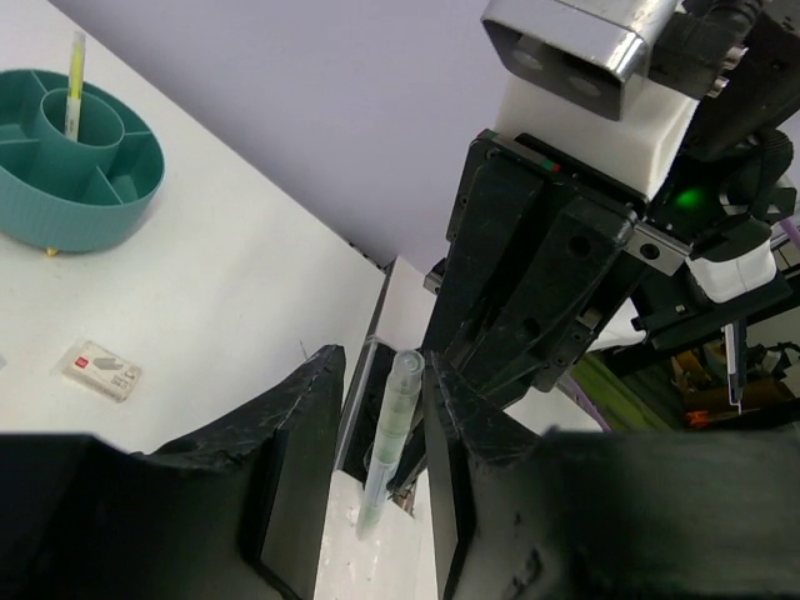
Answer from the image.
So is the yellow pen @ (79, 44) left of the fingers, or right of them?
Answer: left
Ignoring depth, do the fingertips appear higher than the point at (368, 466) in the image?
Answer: Yes.
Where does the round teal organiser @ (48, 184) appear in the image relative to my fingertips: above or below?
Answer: Above.
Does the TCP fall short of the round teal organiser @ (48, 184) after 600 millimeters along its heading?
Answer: No.
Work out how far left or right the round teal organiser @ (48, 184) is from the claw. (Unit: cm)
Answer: left by 30.4
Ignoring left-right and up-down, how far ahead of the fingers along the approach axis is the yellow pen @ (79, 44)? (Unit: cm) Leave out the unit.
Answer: 33.6
